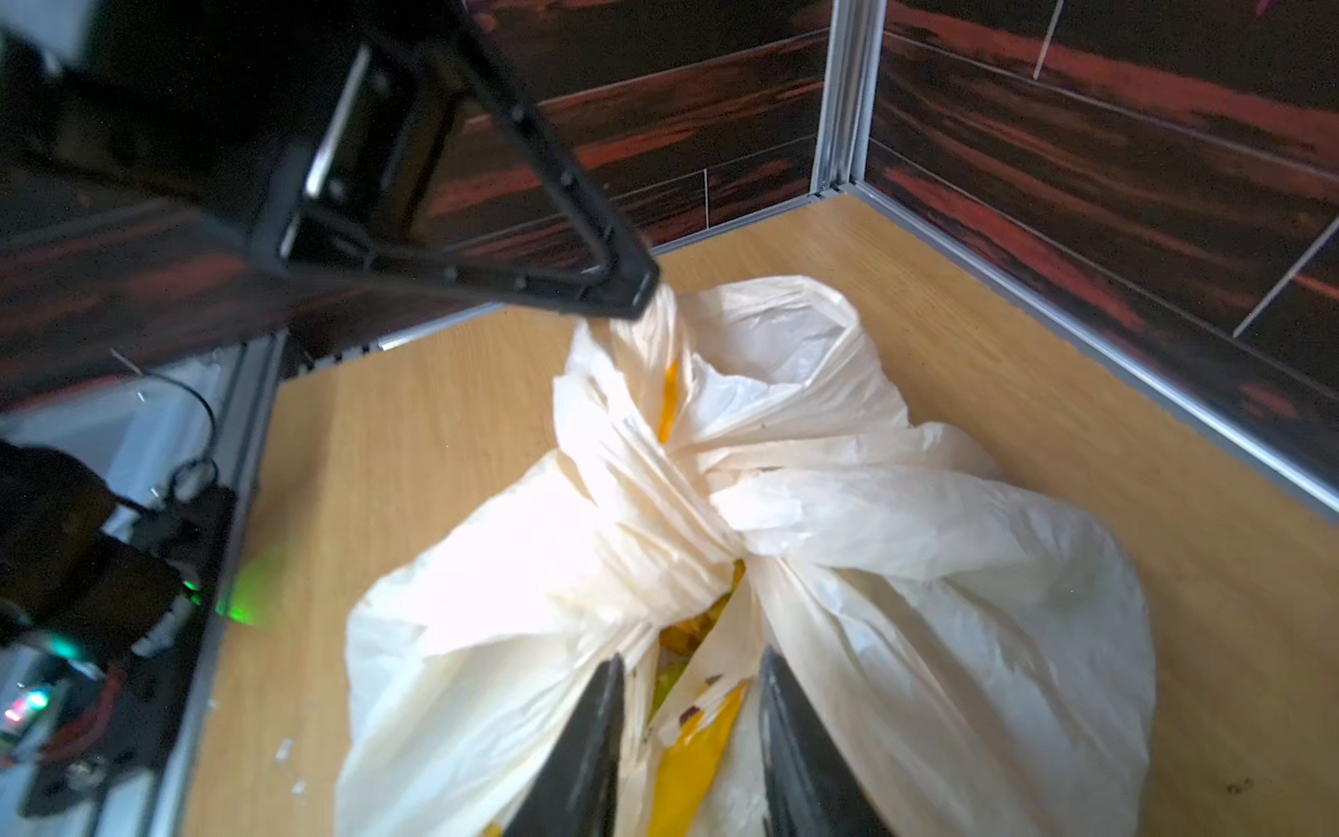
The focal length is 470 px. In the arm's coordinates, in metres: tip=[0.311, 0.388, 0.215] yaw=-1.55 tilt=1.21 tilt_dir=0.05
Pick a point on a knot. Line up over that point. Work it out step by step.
Knot: at (681, 499)
Spot straight below the gripper: (712, 802)
Gap right in the image: about 0.000 m
Gap up in the image: about 0.039 m
Image right, in the arm's axes = (cos(yaw), sin(yaw)) = (cos(-1.55), sin(-1.55)) = (0.021, -1.000)
Image up, in the arm's axes = (-sin(yaw), cos(yaw)) = (1.000, 0.021)
Move = gap right * image right + gap up * image up = 0.000 * (0.021, -1.000) + 0.039 * (1.000, 0.021) = (0.039, 0.001) m
Target = tip + move = (0.311, 0.388) + (0.039, 0.001) = (0.350, 0.389) m
Length of the move = sqrt(0.039^2 + 0.001^2) = 0.039 m
Lined up before the move (within 0.02 m)? 0.039 >= 0.02, so no
